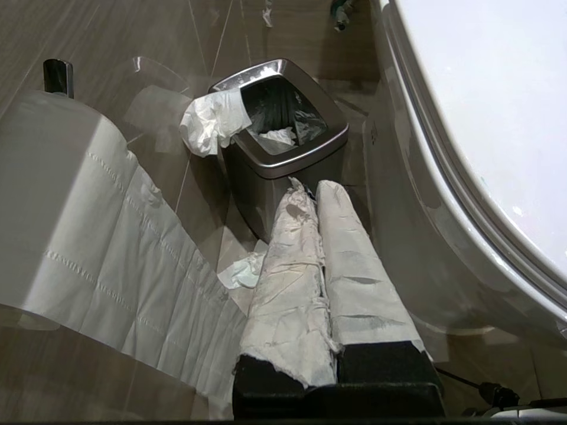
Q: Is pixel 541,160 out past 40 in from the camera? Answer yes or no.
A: No
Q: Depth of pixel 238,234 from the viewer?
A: Roughly 84 cm
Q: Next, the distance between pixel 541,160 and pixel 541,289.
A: Roughly 12 cm
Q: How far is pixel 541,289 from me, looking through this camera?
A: Roughly 33 cm
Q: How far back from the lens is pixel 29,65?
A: Roughly 25 cm
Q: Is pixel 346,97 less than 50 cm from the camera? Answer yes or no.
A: No
